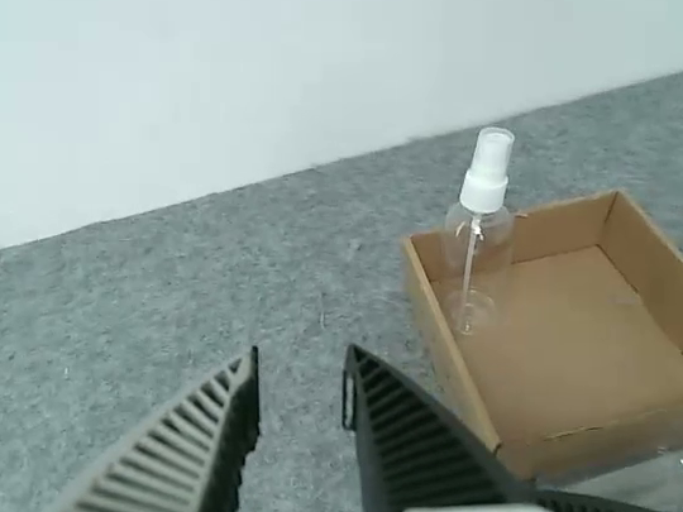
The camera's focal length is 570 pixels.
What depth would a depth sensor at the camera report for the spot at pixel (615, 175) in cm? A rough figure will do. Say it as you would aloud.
forty-six centimetres
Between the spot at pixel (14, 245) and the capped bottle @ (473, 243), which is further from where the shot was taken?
the spot at pixel (14, 245)
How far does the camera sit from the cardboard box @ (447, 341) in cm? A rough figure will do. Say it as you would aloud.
thirty-one centimetres
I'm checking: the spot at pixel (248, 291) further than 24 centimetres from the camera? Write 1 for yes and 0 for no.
1
